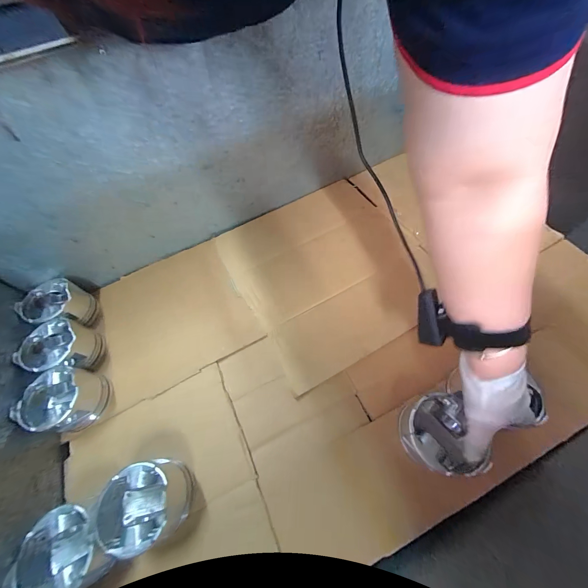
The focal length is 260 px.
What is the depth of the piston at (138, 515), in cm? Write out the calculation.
Opposite edges: (95, 509), (191, 509)
Actual span ≈ 13.8 cm
Span in pixels = 191 - 95 = 96 px
Depth = focal length × actual span / span in pixels = 260 × 13.8 / 96 = 37.4 cm
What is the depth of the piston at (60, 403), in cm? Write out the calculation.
Opposite edges: (14, 403), (110, 405)
Actual span ≈ 17.0 cm
Span in pixels = √((110 - 14)² + (405 - 403)²) = 96 px
Depth = focal length × actual span / span in pixels = 260 × 17.0 / 96 = 46.0 cm
